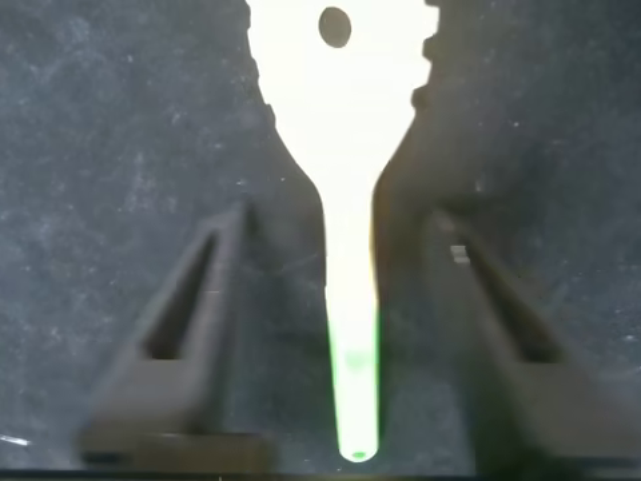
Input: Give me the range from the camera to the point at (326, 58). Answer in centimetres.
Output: about 9.5 centimetres
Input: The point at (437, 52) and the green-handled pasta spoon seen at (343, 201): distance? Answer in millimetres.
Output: about 41 millimetres
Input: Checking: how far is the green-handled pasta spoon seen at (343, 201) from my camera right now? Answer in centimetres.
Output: about 11.1 centimetres
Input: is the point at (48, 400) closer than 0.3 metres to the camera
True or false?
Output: true
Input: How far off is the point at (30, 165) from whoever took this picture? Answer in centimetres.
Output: about 11.3 centimetres
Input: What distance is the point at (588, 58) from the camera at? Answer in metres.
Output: about 0.105 metres
